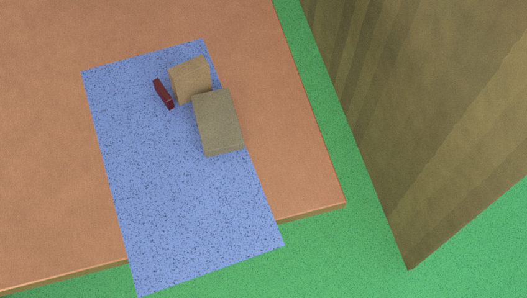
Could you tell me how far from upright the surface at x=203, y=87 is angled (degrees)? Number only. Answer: 0
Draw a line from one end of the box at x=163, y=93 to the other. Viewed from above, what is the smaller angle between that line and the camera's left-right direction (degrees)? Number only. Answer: 56
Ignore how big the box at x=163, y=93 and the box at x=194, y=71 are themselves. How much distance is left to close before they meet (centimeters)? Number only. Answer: 0.9
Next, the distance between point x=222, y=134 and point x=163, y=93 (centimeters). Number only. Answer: 12.6
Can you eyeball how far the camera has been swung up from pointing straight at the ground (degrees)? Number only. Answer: 27
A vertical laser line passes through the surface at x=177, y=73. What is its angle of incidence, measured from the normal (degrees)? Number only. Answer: 1
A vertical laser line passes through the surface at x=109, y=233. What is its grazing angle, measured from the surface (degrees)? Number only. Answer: 90
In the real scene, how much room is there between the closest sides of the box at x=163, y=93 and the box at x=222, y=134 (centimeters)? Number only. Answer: 3.0
